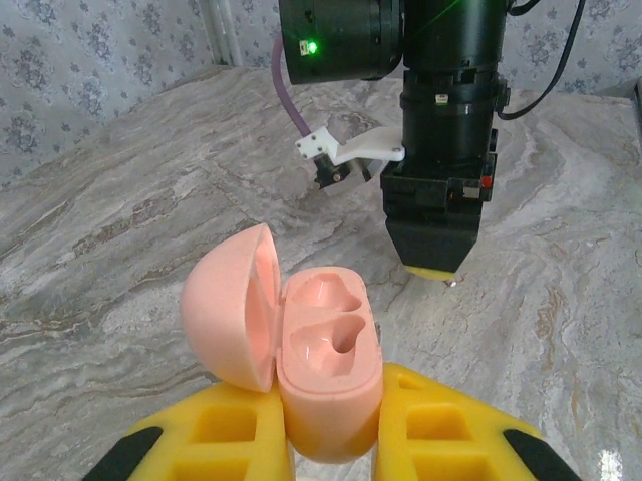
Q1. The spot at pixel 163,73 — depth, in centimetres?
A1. 70.7 cm

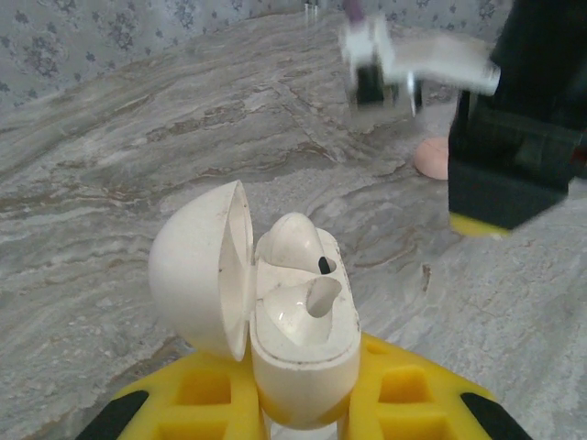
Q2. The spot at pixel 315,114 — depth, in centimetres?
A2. 40.9 cm

